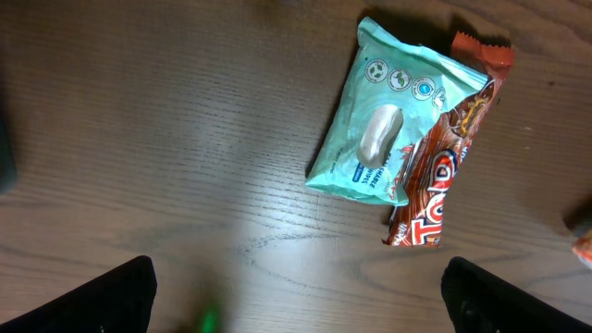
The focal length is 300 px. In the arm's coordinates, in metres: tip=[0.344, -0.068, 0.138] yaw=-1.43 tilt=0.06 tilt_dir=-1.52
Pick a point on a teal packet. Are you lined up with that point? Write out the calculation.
Teal packet: at (408, 83)
Going straight down, the gripper lands at: (285, 124)
Gap right in the image ≈ 0.073 m
Gap up in the image ≈ 0.038 m
Image right, in the arm's axes = (cos(yaw), sin(yaw)) = (cos(-1.43), sin(-1.43)) = (0.140, -0.990)
Image up, in the arm's axes = (-sin(yaw), cos(yaw)) = (0.990, 0.140)
Move = gap right * image right + gap up * image up = 0.073 * (0.140, -0.990) + 0.038 * (0.990, 0.140) = (0.048, -0.067) m
New position = tip + move = (0.344, -0.068) + (0.048, -0.067) = (0.392, -0.135) m
Distance to move = sqrt(0.048^2 + (-0.067)^2) = 0.082 m
Lined up (within 0.02 m)? 0.082 >= 0.02, so no
